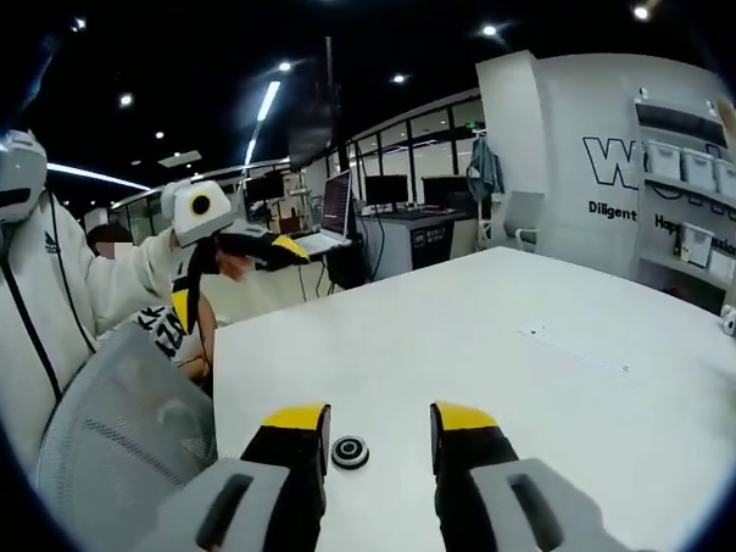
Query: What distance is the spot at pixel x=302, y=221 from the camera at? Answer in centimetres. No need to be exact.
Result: 428 centimeters.
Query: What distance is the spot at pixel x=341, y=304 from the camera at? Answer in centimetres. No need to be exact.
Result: 68 centimeters.
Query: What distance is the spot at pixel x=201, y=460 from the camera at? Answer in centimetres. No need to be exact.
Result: 26 centimeters.
